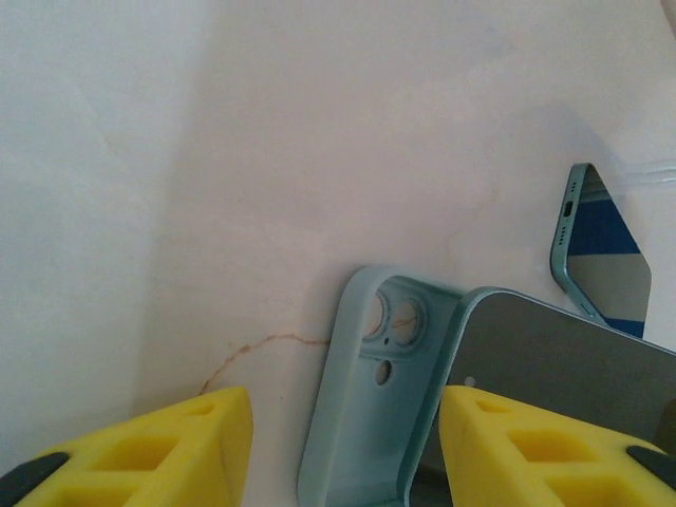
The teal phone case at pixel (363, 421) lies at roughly 123 millimeters from the camera.
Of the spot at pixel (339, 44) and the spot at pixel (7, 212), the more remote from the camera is the spot at pixel (339, 44).
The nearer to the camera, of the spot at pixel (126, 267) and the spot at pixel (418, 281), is the spot at pixel (126, 267).
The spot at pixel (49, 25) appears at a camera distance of 73 millimeters.
